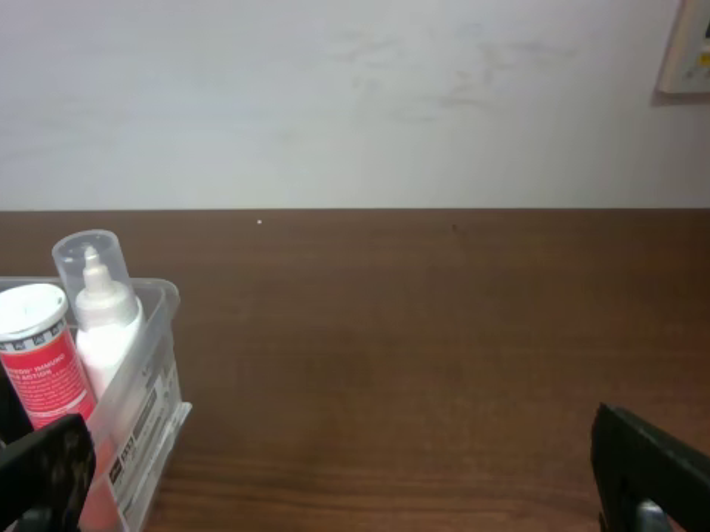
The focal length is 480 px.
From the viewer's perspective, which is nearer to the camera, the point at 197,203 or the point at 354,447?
the point at 354,447

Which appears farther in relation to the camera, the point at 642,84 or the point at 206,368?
the point at 642,84

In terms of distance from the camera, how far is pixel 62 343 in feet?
0.66

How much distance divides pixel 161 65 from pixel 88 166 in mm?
171

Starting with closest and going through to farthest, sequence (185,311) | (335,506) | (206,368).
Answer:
(335,506) → (206,368) → (185,311)

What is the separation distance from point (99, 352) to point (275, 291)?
0.24m

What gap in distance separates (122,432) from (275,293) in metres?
0.25

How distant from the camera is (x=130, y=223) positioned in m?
0.59

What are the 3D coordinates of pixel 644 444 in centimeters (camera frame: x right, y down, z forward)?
(4.5, 2.8, 7.7)

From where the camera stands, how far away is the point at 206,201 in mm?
627

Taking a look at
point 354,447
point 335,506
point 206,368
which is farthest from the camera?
point 206,368

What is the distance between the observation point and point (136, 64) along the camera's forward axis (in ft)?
1.78

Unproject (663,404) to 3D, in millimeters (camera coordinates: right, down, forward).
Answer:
(208, 93, 337)

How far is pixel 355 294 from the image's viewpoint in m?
0.45

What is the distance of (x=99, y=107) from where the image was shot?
565mm

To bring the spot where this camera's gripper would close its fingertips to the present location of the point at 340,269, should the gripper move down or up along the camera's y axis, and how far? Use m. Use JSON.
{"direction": "up", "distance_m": 0.031}

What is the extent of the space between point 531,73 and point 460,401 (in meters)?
0.40

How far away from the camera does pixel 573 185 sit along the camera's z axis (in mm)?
619

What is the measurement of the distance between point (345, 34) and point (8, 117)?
432 millimetres

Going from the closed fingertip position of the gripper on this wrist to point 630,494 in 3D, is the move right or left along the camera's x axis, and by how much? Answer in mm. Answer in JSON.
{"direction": "right", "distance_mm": 51}

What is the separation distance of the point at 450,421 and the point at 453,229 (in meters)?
0.30

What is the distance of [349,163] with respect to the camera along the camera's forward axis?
23.78 inches

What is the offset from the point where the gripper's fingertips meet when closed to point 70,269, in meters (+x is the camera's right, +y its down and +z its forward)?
(-0.131, -0.033, 0.127)

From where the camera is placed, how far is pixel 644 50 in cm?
54.5

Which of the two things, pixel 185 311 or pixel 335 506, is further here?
pixel 185 311

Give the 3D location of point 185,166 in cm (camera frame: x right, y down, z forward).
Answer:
(-21.8, -12.8, 60.3)

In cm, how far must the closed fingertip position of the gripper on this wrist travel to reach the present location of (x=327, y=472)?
21.0
